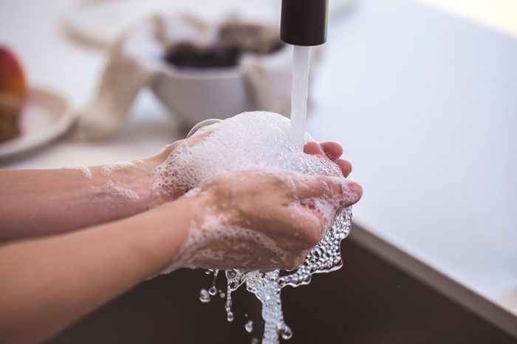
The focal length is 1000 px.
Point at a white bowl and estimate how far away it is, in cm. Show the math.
Position in the image: (202, 92)
Opposite edges: (151, 87), (250, 97)
Span in the image = sqrt((250 - 151)^2 + (97 - 87)^2) = 100 px
Physical span ≈ 15.0 cm
Depth = focal length * physical span / span in the image = 1000 * 15.0 / 100 = 150.0 cm
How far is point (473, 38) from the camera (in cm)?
169.7
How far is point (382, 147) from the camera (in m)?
1.537
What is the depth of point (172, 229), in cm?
97.4
